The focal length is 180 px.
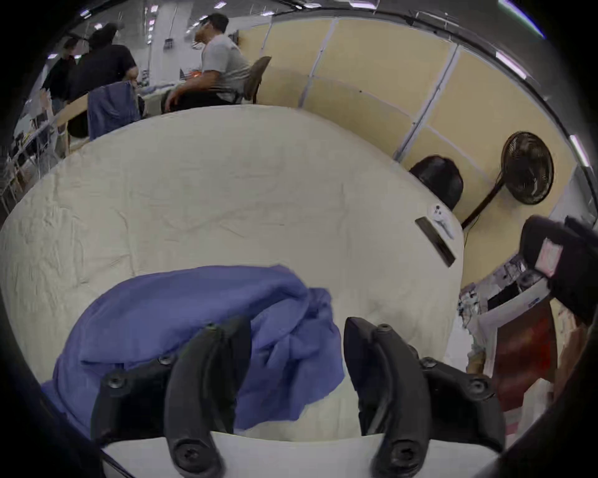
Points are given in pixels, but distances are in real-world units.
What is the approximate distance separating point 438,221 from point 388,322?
1.473ft

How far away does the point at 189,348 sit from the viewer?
0.060 m

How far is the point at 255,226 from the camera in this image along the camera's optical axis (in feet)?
0.865

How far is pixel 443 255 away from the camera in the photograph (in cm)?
37.3

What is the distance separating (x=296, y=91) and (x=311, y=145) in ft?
4.300

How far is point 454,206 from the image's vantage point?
2.252 feet

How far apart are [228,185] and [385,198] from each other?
1.290 feet

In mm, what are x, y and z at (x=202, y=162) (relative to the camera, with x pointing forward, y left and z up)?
(326, 211, 169)

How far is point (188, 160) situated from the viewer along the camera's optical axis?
323 millimetres

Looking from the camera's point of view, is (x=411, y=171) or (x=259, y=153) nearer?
(x=259, y=153)

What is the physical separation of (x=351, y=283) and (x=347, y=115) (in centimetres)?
130.4

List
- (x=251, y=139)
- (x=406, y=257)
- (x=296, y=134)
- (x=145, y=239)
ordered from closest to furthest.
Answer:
(x=145, y=239)
(x=406, y=257)
(x=251, y=139)
(x=296, y=134)

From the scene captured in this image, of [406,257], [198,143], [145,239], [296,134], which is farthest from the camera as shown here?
[296,134]

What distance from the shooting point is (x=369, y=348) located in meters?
0.070

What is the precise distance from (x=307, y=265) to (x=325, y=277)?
0.103 ft

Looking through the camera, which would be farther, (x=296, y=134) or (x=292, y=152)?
(x=296, y=134)

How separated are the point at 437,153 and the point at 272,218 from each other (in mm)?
1075

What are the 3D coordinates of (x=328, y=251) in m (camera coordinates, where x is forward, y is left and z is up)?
(0.275, -0.046, -0.017)

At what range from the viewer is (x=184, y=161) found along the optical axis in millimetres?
315

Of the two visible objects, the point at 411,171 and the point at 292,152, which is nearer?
the point at 292,152

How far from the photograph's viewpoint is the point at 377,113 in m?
0.909

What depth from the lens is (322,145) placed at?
1.784 feet

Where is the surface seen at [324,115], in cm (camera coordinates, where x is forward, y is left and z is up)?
(119.9, -20.0, 100.9)
